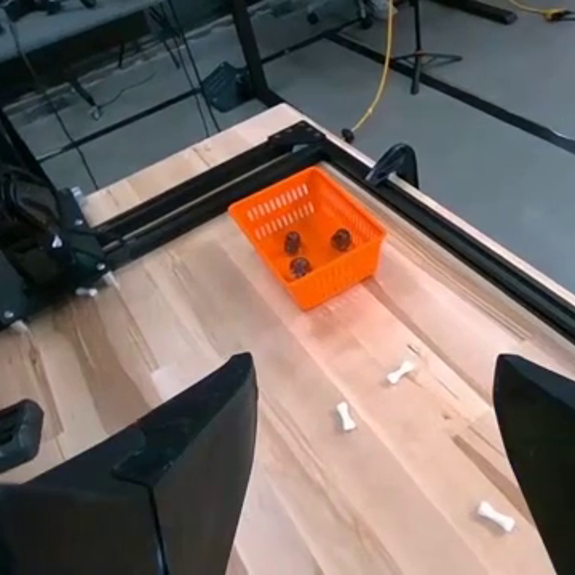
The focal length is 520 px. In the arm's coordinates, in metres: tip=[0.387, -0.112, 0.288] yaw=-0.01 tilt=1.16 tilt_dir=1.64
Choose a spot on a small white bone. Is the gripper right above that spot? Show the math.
Small white bone: at (487, 511)
Spot straight below the gripper: below the picture
Gap right in the picture ≈ 0.044 m
Gap up in the picture ≈ 0.083 m
Picture right, in the arm's axes = (cos(yaw), sin(yaw)) = (cos(-0.01), sin(-0.01)) = (1.000, -0.010)
Picture up, in the arm's axes = (-sin(yaw), cos(yaw)) = (0.010, 1.000)
Move = gap right · picture right + gap up · picture up = 0.044 · (1.000, -0.010) + 0.083 · (0.010, 1.000) = (0.045, 0.083) m
Target = tip + move = (0.387, -0.112) + (0.045, 0.083) = (0.432, -0.029) m
Length of the move = √(0.045² + 0.083²) = 0.094 m
Lined up (within 0.02 m)? 0.094 ≥ 0.02, so no
